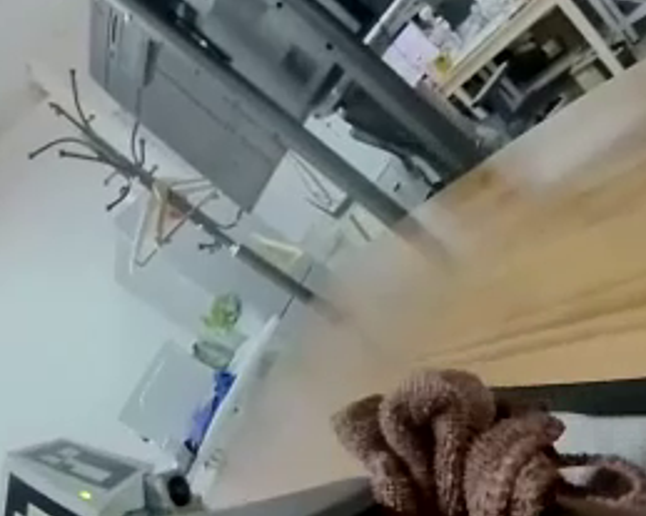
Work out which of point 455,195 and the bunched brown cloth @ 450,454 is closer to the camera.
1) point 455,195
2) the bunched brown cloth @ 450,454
2)
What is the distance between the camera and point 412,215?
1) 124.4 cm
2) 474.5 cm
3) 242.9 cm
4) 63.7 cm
4)
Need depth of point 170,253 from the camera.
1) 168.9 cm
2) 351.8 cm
1)
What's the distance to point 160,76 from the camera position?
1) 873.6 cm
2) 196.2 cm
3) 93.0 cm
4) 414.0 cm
3)
